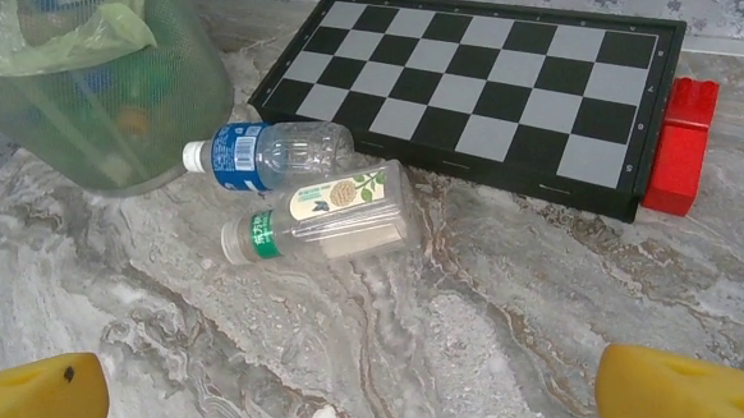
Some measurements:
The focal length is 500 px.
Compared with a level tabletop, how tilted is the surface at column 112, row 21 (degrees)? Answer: Roughly 85°
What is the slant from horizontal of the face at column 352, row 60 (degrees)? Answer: Roughly 0°
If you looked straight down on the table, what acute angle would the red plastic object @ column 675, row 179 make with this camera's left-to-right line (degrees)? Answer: Roughly 62°
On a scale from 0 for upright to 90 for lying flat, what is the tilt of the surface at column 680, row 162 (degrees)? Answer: Roughly 87°
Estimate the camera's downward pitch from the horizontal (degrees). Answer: Roughly 56°
